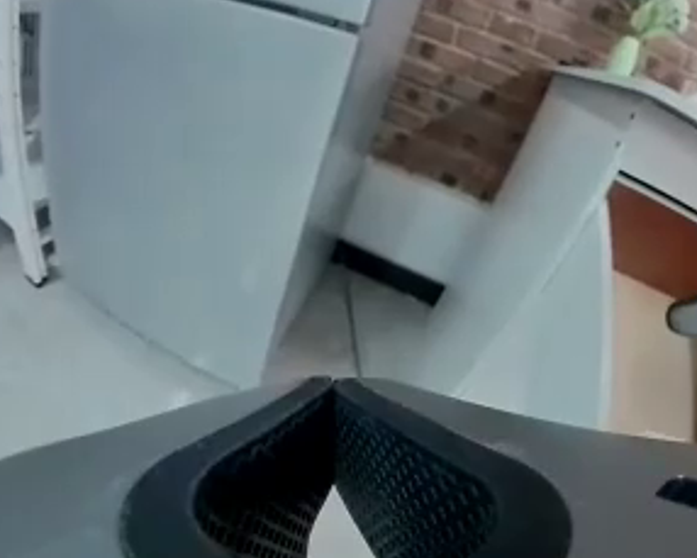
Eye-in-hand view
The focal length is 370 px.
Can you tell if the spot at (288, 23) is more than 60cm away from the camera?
no
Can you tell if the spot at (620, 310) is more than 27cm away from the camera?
yes
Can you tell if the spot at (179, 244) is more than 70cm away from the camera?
no
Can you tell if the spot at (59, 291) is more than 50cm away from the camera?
yes
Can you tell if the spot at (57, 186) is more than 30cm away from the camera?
yes
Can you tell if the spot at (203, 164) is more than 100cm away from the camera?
no
